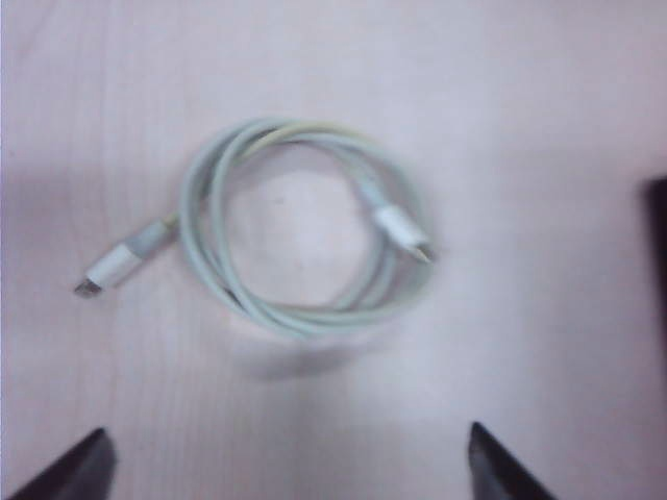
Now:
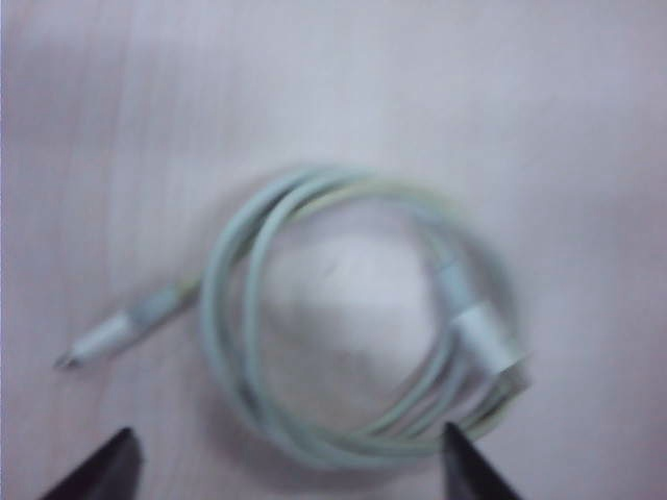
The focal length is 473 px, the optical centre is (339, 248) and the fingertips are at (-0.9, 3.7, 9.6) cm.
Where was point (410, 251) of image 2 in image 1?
[338, 182]
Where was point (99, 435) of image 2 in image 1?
[114, 352]
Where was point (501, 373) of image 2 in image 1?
[415, 249]
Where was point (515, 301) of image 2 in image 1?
[417, 199]
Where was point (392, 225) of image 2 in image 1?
[320, 163]
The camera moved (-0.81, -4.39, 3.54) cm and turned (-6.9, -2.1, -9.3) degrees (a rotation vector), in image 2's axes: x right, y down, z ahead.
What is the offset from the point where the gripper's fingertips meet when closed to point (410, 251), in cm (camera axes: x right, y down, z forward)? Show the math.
In image 1: (338, 182)
Lens distortion: small
Corrected for the turn = (338, 182) rotated by (6.9, 2.1, 9.3) degrees = (371, 125)
Disparity in y = 125 - 251 = -126 px
Pixels from centre = 125 - 248 = -123 px
Depth = (focal length * move down - pixels from centre * move ahead) / disparity = (473 * (-4.39) - (-123) * 3.54) / (-126) = (-2076.47 - (-435.42)) / (-126) = -1641.05 / (-126) = 13.0 cm
Right of the camera = (x - centre x) * depth / focal length = (410 - 339) * 13.0 / 473 = 2.0 cm
Down from the camera = (y - centre y) * depth / focal length = (251 - 248) * 13.0 / 473 = 0.1 cm
Offset = (right, down, depth) - fingertips = (2.0, 0.1, 13.0) - (-0.9, 3.7, 9.6) = (2.9, -3.6, 3.4) cm
Between the fingers? no
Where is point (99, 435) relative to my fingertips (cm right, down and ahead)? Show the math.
In image 1: (114, 352)
Lens distortion: small
Corrected for the turn = (114, 352) rotated by (6.9, 2.1, 9.3) degrees = (129, 258)
Disparity in y = 258 - 435 = -177 px
Pixels from centre = 258 - 248 = 10 px
Depth = (focal length * move down - pixels from centre * move ahead) / disparity = (473 * (-4.39) - 10 * 3.54) / (-177) = (-2076.47 - 35.4) / (-177) = -2111.87 / (-177) = 11.9 cm
Right of the camera = (x - centre x) * depth / focal length = (99 - 339) * 11.9 / 473 = -6.0 cm
Down from the camera = (y - centre y) * depth / focal length = (435 - 248) * 11.9 / 473 = 4.7 cm
Offset = (right, down, depth) - fingertips = (-6.0, 4.7, 11.9) - (-0.9, 3.7, 9.6) = (-5.1, 1.0, 2.3) cm
Between the fingers? no
